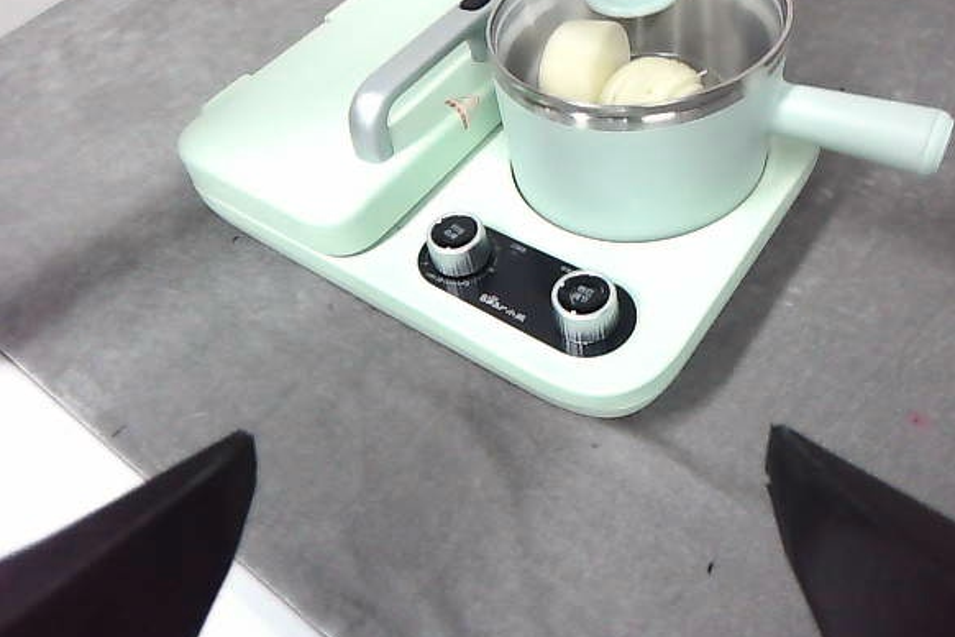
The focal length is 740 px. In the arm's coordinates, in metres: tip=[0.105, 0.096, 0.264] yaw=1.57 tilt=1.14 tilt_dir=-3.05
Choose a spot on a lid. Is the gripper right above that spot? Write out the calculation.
Lid: pixel (696, 2)
Spot straight below the gripper: below the picture
Offset right in the picture: about 0.082 m
Offset up in the picture: about 0.323 m
Picture right, in the arm's axes = (cos(yaw), sin(yaw)) = (cos(1.57), sin(1.57)) = (0.001, 1.000)
Picture up, in the arm's axes = (-sin(yaw), cos(yaw)) = (-1.000, 0.001)
Move = offset right * picture right + offset up * picture up = 0.082 * (0.001, 1.000) + 0.323 * (-1.000, 0.001) = (-0.323, 0.082) m
Target = tip + move = (0.105, 0.096) + (-0.323, 0.082) = (-0.218, 0.178) m
Distance to move = sqrt((-0.323)^2 + 0.082^2) = 0.333 m
Lined up (within 0.02 m)? 0.333 >= 0.02, so no
